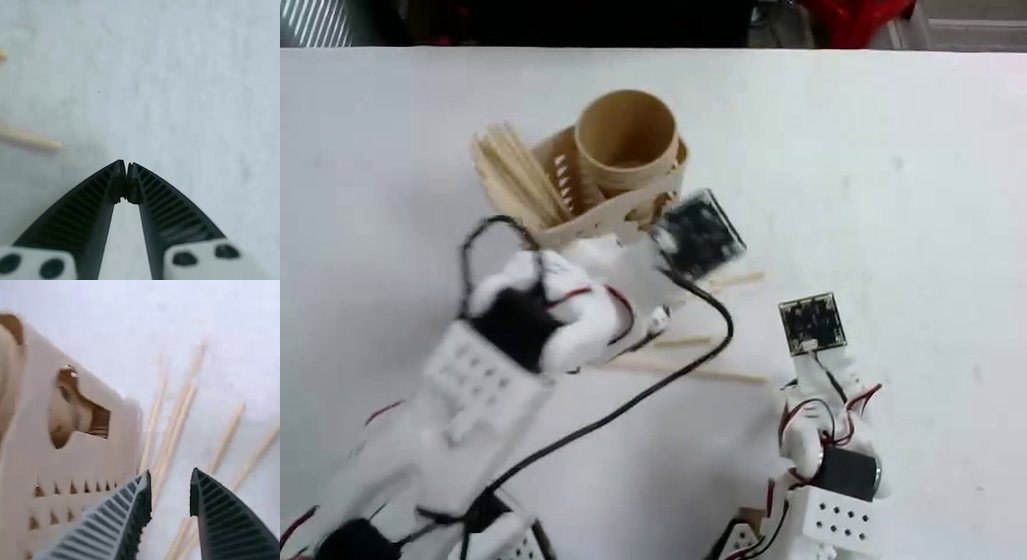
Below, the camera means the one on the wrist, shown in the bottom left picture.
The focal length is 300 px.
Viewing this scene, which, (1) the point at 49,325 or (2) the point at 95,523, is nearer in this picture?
(2) the point at 95,523

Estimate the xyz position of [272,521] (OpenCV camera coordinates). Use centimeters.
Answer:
(10.2, 7.9, 22.9)

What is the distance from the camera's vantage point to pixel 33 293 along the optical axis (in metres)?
0.367

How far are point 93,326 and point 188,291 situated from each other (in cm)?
10.5

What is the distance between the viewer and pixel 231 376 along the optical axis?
0.266 meters

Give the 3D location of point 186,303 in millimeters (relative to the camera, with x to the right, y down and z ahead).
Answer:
(45, -114, 298)

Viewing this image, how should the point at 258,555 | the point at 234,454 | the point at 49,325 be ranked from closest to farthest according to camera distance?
the point at 258,555, the point at 234,454, the point at 49,325

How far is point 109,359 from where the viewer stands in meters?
0.314

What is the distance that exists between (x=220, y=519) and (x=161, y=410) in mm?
188

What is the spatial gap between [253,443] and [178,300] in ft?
0.523

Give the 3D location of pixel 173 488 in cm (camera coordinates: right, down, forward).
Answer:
(2.9, 5.9, 26.2)

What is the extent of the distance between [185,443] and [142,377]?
3.04 inches

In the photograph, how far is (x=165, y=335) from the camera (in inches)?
11.73

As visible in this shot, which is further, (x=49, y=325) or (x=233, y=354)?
(x=49, y=325)

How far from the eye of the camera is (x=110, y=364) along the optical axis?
12.29 inches

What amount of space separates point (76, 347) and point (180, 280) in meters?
0.126

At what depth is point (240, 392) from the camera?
0.261 meters

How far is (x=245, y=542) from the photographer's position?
3.39 inches

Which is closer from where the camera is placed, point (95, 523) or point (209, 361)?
point (95, 523)

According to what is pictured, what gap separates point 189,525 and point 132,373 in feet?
0.493

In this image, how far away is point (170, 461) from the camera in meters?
0.268

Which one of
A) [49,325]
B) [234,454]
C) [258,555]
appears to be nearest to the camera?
[258,555]

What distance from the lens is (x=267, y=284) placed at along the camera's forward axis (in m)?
0.275
